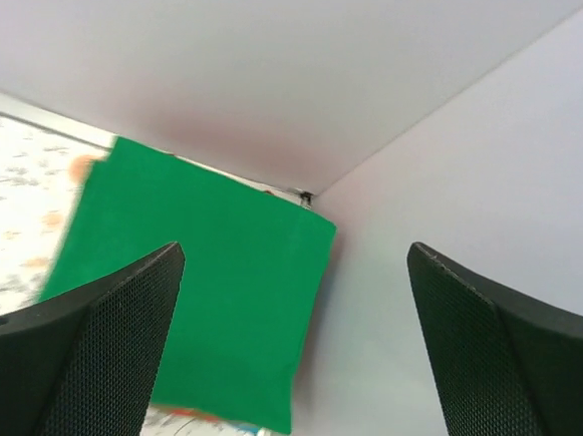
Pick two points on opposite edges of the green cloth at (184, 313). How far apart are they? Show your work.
True span ≈ 21.0 cm
Edge pixels: (151, 400), (235, 182)
Apparent span = √((235 − 151)² + (400 − 182)²) = 234 px
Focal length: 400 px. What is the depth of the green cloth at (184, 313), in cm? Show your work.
Depth = focal length × true span ÷ apparent span = 400 × 21.0 ÷ 234 = 35.9 cm
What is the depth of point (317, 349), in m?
0.437
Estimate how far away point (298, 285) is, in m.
0.408
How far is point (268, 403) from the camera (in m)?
0.354
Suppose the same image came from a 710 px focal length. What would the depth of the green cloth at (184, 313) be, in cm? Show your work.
Depth = focal length × true span ÷ apparent span = 710 × 21.0 ÷ 234 = 63.7 cm
